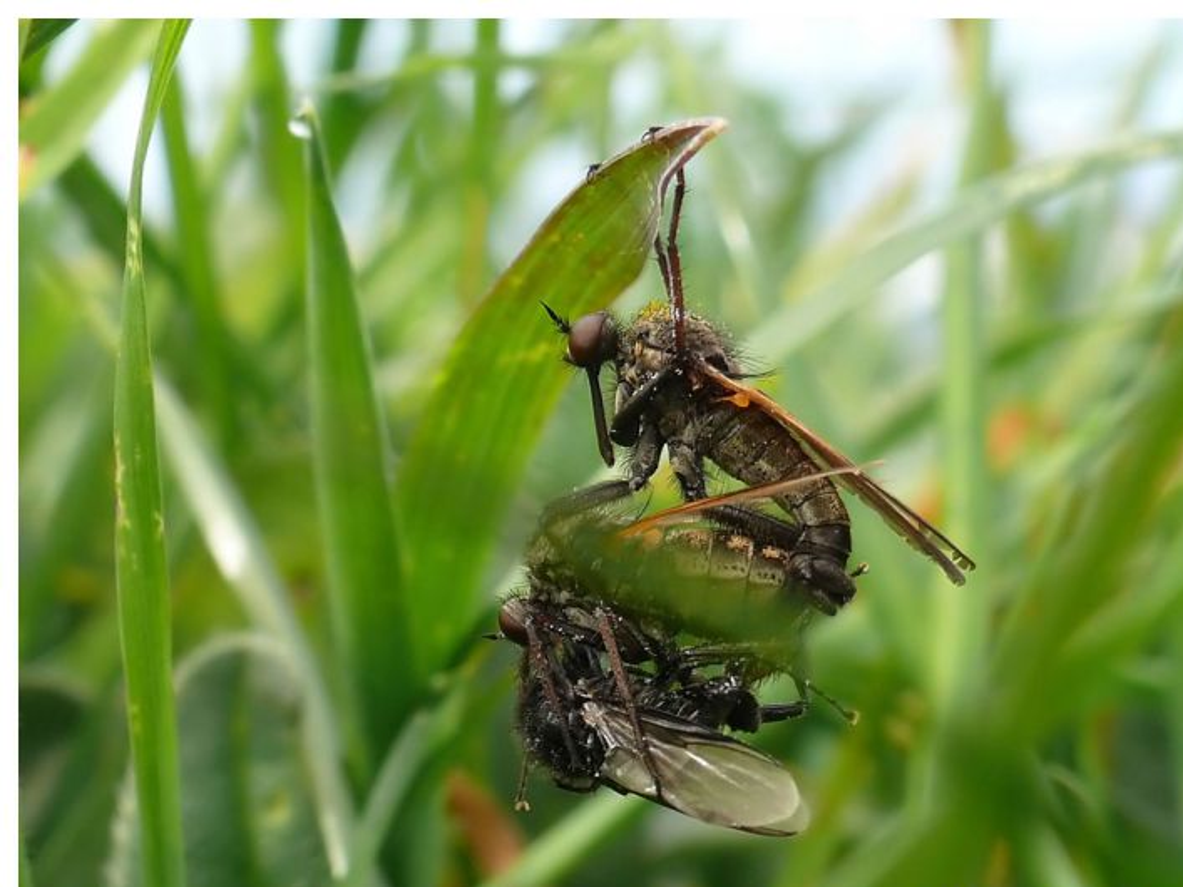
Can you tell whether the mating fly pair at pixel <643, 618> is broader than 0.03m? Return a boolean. False
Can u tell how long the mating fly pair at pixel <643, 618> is 0.019m
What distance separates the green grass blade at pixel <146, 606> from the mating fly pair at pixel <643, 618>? 0.015m
